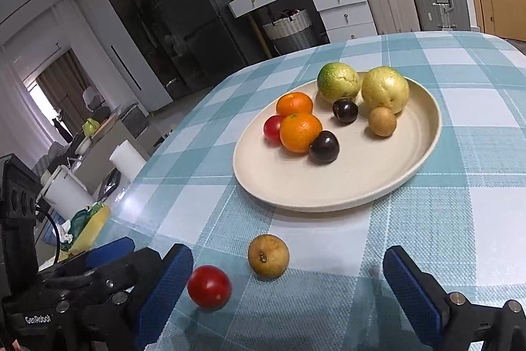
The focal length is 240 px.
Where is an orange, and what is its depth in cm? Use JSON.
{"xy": [300, 128], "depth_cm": 21.2}
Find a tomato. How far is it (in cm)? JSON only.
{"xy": [209, 286], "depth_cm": 14.8}
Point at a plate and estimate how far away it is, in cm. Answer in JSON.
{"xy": [371, 166], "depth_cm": 18.8}
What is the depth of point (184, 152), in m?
0.37
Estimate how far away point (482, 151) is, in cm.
14.9
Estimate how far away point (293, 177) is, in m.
0.21
